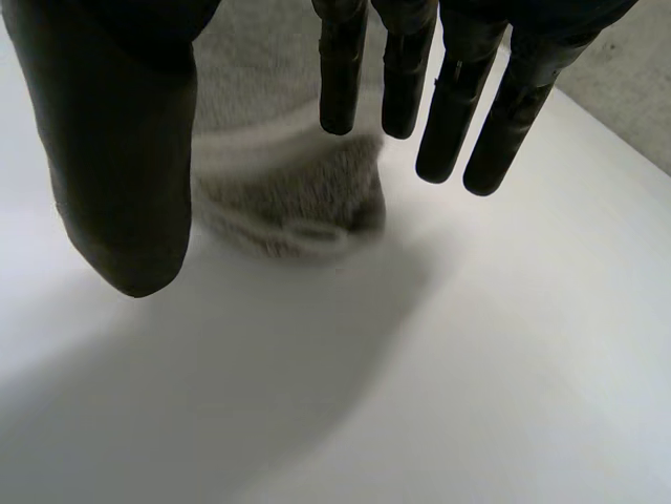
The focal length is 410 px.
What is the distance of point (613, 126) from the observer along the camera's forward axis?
0.588 m

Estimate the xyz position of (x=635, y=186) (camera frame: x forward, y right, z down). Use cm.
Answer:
(48.2, 35.8, -7.3)

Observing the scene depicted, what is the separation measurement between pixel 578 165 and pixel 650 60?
23.7 centimetres

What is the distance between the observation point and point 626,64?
21.90 inches

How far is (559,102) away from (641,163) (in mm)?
134

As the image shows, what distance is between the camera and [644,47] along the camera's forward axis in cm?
53.9

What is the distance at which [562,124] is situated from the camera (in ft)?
1.678

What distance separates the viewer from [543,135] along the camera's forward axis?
18.09 inches

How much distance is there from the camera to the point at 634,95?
0.562m

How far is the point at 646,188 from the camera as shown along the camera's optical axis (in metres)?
0.493

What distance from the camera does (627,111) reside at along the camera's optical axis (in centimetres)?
57.3

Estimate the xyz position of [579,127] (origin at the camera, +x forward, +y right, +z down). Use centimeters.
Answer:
(52.9, 31.9, -15.6)

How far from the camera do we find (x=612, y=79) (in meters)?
0.571

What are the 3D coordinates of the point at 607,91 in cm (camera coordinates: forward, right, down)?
(57.9, 39.0, -22.2)
